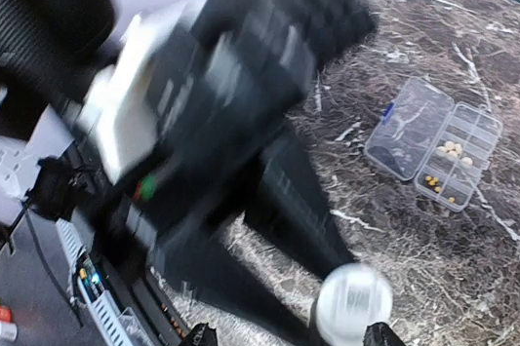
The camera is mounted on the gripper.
**Question:** Measuring sideways from the white bottle at (355,298), which edge of the frame, left or right, could a ruler reach in the shortest distance?
A: right
B: left
**Answer:** A: right

**Question:** If the wrist turned the camera away from the pill box at (422,120), would it be turning left or right?
A: right
B: left
**Answer:** B: left

